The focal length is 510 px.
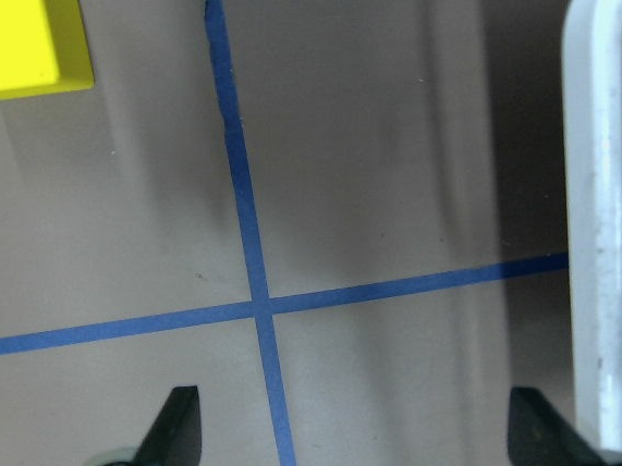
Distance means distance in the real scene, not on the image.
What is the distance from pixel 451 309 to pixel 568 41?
212mm

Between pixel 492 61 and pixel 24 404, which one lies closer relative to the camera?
pixel 492 61

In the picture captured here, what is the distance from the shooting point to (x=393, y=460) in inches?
13.06

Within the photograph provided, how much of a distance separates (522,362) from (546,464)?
0.746 feet

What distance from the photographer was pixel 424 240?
0.968 feet

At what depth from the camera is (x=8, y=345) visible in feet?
0.938

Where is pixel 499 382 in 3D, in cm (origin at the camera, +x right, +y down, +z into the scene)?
(12.0, 9.5, 32.5)

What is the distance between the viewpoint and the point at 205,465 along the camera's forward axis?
0.319 metres

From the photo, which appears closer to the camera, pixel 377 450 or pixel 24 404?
pixel 24 404

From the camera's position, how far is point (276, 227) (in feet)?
0.931

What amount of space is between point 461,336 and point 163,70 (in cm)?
22.9

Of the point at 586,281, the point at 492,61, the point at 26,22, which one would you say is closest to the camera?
the point at 586,281

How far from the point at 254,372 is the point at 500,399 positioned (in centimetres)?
15.9

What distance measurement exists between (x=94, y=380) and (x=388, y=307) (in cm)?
17.8

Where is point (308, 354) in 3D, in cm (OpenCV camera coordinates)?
(-0.1, 7.3, 30.6)

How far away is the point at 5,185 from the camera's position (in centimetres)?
26.3

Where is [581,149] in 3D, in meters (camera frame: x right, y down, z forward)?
(0.065, -0.020, 0.122)

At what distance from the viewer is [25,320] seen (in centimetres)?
28.3

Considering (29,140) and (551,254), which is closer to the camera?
(29,140)

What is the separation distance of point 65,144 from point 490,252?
0.242 m

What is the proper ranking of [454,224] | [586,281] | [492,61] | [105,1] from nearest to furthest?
1. [586,281]
2. [105,1]
3. [492,61]
4. [454,224]

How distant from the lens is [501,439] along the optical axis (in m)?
0.336

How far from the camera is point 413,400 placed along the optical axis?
0.322 meters
